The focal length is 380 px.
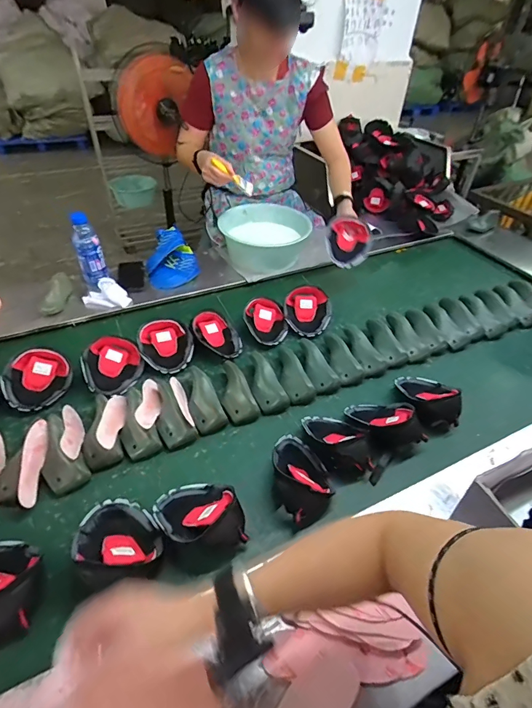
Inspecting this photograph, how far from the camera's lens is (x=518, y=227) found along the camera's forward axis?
208.6 centimetres

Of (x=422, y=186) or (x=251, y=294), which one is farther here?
(x=422, y=186)

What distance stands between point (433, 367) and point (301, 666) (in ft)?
2.676

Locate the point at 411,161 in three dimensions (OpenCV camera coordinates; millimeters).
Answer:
(674, -892, 1761)

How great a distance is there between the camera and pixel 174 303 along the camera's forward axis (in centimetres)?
117.7

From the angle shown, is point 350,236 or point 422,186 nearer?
point 350,236

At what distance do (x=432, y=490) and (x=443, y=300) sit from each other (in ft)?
2.269

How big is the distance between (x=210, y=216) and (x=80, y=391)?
0.844 metres

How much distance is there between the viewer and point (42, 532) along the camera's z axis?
0.666 m

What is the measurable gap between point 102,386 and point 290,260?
0.742 meters

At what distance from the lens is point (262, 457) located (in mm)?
813

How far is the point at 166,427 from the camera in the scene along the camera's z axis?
2.604 ft

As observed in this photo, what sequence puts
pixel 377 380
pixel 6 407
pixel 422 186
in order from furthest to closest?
pixel 422 186 → pixel 377 380 → pixel 6 407

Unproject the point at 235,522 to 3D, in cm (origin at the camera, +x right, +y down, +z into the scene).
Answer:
(-5.2, 28.5, 64.3)

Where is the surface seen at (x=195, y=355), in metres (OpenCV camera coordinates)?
(-0.178, 0.004, 0.968)

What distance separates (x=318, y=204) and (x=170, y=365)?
1.323 meters

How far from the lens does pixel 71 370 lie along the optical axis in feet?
2.994

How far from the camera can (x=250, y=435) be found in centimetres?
83.0

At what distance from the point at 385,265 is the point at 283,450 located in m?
1.000

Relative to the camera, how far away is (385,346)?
106.9 cm

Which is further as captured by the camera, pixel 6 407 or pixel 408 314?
pixel 408 314

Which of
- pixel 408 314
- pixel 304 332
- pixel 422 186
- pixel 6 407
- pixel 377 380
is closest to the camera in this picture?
pixel 6 407

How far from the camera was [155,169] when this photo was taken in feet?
7.441
